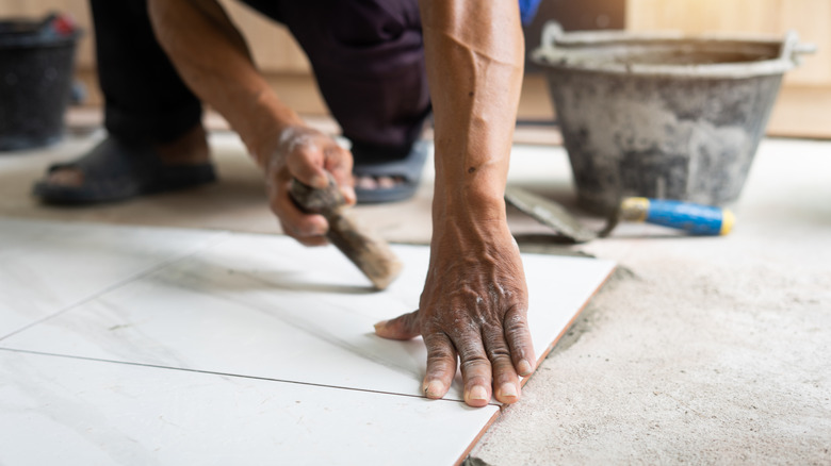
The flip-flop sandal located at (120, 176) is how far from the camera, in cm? I'd say 157.0 centimetres.
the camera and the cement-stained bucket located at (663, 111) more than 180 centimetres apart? no
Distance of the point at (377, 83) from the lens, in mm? I'd say 1458 millimetres.
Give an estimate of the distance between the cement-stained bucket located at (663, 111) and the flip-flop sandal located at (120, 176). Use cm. 70.0 centimetres or so.
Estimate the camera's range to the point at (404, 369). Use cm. The camera is 106.0 centimetres from the point at (404, 369).
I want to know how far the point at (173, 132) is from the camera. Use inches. Looks like 63.5 inches.
